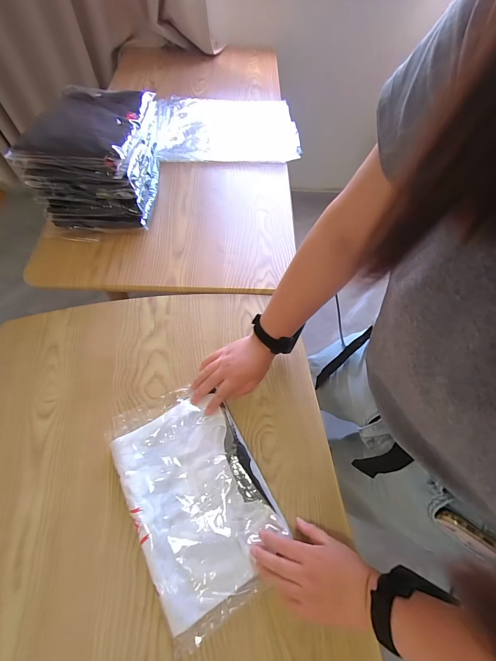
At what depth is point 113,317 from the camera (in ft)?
1.858

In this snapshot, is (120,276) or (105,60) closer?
(120,276)

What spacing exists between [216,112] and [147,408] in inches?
35.93

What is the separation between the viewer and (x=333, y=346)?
65.8cm

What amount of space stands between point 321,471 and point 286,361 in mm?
187

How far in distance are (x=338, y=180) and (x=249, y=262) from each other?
4.503ft

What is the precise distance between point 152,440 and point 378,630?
0.351 m

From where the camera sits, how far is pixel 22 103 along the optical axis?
1.236 m

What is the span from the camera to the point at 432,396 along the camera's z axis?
21.9 centimetres

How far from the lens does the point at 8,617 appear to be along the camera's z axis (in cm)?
38.2

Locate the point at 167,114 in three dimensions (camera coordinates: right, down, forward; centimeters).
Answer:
(-24.4, -65.3, 83.0)

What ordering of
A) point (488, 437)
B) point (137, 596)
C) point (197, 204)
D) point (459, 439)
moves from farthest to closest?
point (197, 204), point (137, 596), point (459, 439), point (488, 437)

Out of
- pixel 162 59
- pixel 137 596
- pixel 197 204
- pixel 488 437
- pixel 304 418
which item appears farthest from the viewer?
pixel 162 59

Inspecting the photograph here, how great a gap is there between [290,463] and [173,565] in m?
0.212

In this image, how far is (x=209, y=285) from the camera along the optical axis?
60.6 centimetres

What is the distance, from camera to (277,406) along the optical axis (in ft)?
1.704

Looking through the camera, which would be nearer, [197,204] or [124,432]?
[124,432]

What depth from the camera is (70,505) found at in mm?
428

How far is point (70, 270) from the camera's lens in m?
0.599

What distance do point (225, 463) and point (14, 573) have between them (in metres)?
0.315

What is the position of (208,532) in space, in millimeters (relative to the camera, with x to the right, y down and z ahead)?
(-57, 280, 417)

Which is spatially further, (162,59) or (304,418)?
(162,59)

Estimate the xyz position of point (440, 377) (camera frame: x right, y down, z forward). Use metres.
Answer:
(0.134, 0.032, 0.210)
